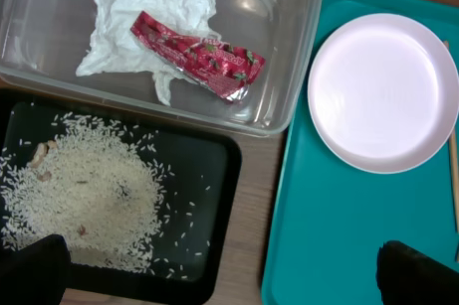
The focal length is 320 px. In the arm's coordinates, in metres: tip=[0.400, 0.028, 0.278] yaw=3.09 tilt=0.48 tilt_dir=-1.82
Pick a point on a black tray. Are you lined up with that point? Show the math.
Black tray: at (202, 153)
Going straight down, the gripper lands at: (198, 171)
Error right in the picture: about 0.004 m
Error up in the picture: about 0.020 m
Picture right, in the arm's axes = (cos(yaw), sin(yaw)) = (cos(3.09), sin(3.09)) = (-0.999, 0.052)
Picture up, in the arm's axes = (-sin(yaw), cos(yaw)) = (-0.052, -0.999)
Move = error right * picture right + error up * picture up = 0.004 * (-0.999, 0.052) + 0.020 * (-0.052, -0.999) = (-0.005, -0.020) m
Target = tip + move = (0.400, 0.028) + (-0.005, -0.020) = (0.395, 0.008) m
Length of the move = sqrt((-0.005)^2 + (-0.020)^2) = 0.021 m
Lined up (within 0.02 m)? 0.021 >= 0.02, so no
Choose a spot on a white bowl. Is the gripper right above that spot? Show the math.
White bowl: at (384, 84)
Going straight down, the gripper lands at: (198, 171)
Error right in the picture: about 0.224 m
Error up in the picture: about 0.107 m
Picture right, in the arm's axes = (cos(yaw), sin(yaw)) = (cos(3.09), sin(3.09)) = (-0.999, 0.052)
Picture up, in the arm's axes = (-sin(yaw), cos(yaw)) = (-0.052, -0.999)
Move = error right * picture right + error up * picture up = 0.224 * (-0.999, 0.052) + 0.107 * (-0.052, -0.999) = (-0.229, -0.095) m
Target = tip + move = (0.400, 0.028) + (-0.229, -0.095) = (0.171, -0.067) m
Length of the move = sqrt((-0.229)^2 + (-0.095)^2) = 0.248 m
Lined up (within 0.02 m)? 0.248 >= 0.02, so no
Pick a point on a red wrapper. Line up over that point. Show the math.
Red wrapper: at (225, 67)
Going straight down, the gripper lands at: (198, 171)
Error right in the picture: about 0.025 m
Error up in the picture: about 0.112 m
Picture right, in the arm's axes = (cos(yaw), sin(yaw)) = (cos(3.09), sin(3.09)) = (-0.999, 0.052)
Picture up, in the arm's axes = (-sin(yaw), cos(yaw)) = (-0.052, -0.999)
Move = error right * picture right + error up * picture up = 0.025 * (-0.999, 0.052) + 0.112 * (-0.052, -0.999) = (-0.031, -0.111) m
Target = tip + move = (0.400, 0.028) + (-0.031, -0.111) = (0.369, -0.083) m
Length of the move = sqrt((-0.031)^2 + (-0.111)^2) = 0.115 m
Lined up already (within 0.02 m)? 0.115 >= 0.02, so no
